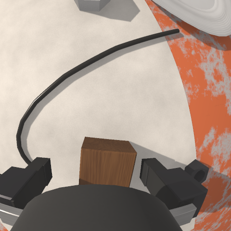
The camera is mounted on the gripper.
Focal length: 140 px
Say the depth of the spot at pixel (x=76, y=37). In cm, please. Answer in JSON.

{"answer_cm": 12.4}

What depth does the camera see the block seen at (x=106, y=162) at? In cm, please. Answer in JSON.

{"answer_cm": 10.5}

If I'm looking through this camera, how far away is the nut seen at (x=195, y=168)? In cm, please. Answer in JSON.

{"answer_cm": 14.4}

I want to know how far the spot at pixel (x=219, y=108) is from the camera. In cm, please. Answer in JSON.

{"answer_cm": 15.7}

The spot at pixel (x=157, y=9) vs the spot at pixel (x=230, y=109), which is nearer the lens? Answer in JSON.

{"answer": "spot at pixel (x=157, y=9)"}

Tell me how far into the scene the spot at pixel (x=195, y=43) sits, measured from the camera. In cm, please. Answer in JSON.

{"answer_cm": 14.1}

